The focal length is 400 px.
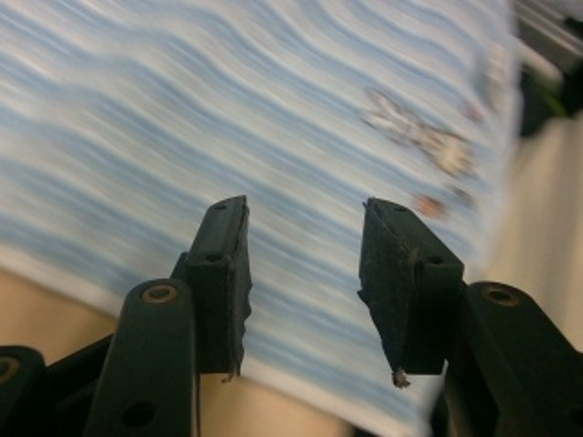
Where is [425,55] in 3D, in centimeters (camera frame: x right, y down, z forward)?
(7.1, -8.7, 21.4)

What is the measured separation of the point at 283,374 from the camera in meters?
0.159

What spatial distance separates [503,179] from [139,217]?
0.183m

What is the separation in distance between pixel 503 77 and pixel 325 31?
106mm

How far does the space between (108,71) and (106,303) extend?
0.098 meters

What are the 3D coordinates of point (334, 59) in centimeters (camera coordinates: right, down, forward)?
(2.1, -7.9, 19.8)

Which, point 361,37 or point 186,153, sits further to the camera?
point 361,37

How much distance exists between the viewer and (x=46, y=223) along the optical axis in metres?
0.147

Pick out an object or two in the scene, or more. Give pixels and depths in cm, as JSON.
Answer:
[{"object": "striped cloth", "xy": [155, 110], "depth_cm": 16.8}]

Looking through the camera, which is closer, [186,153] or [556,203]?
[186,153]

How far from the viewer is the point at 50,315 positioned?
14.1 cm

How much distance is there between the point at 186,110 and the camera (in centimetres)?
17.2

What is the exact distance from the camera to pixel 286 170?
0.586 ft

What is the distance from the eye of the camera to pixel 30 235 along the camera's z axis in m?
0.145

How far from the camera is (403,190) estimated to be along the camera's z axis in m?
0.193

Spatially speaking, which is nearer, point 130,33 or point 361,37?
point 130,33

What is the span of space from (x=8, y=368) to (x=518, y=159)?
23.5 cm

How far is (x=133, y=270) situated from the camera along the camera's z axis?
0.499 feet
